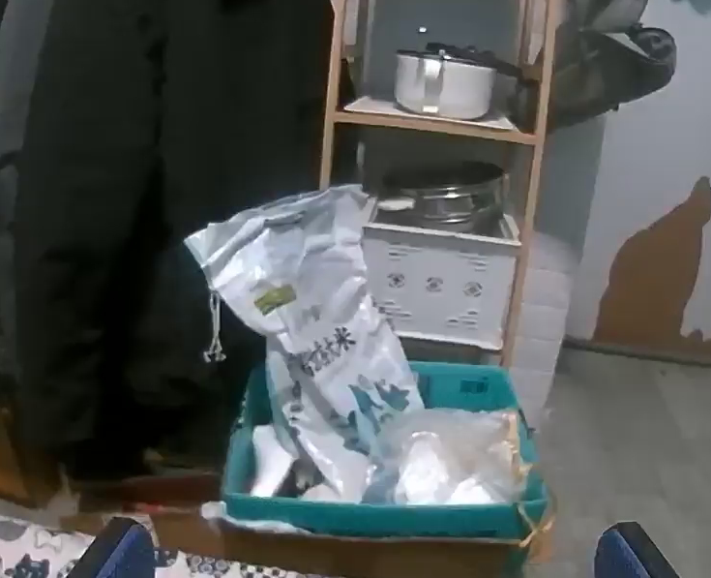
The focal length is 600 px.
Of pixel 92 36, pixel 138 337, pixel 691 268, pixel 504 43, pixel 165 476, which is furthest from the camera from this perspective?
pixel 691 268

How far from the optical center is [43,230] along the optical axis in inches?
23.73

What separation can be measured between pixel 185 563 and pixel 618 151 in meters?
1.478

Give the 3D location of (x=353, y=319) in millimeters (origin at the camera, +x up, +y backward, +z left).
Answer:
(-37, -743, 3)

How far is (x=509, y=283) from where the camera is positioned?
0.810 meters

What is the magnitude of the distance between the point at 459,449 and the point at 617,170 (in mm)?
1175

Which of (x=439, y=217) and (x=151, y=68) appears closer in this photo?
(x=151, y=68)

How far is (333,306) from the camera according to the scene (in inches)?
28.46

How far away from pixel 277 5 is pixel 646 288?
1.317m

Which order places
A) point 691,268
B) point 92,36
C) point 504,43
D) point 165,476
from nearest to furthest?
point 92,36
point 165,476
point 504,43
point 691,268

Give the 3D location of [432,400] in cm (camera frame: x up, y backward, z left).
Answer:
(-15.4, -81.6, -10.8)

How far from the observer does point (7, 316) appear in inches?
26.42

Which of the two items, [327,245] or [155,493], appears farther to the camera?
[155,493]

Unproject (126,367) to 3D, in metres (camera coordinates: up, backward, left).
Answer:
(-0.100, -0.765, 0.312)

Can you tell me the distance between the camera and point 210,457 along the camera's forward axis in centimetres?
96.2

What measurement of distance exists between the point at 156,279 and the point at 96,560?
2.213ft

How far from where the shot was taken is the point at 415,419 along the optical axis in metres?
0.640

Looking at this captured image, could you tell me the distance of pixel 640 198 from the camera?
152.6 centimetres

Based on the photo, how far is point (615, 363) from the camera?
1.648m

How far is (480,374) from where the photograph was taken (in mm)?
820

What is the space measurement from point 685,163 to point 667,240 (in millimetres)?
235

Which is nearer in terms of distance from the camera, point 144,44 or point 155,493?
point 144,44

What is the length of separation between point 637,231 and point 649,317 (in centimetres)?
27.6
